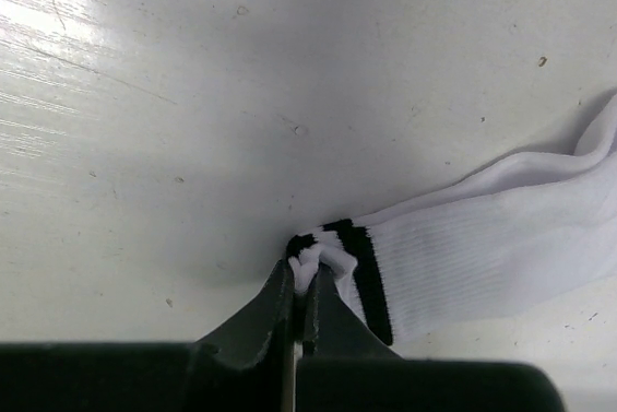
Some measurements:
Which side would I find the white sock on relative to my fingers, left or right?
=> right
